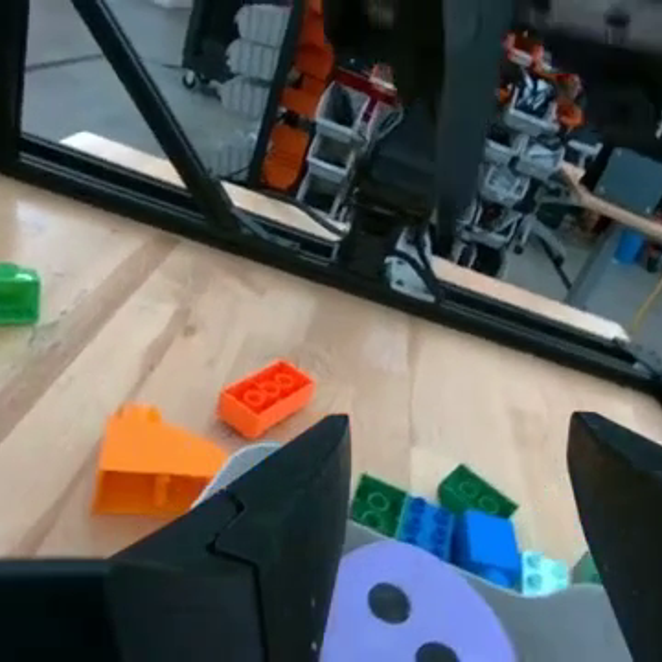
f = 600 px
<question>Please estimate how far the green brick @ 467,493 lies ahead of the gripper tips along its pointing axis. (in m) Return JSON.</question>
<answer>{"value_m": 0.228}</answer>
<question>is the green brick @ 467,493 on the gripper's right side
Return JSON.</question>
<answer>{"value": true}</answer>
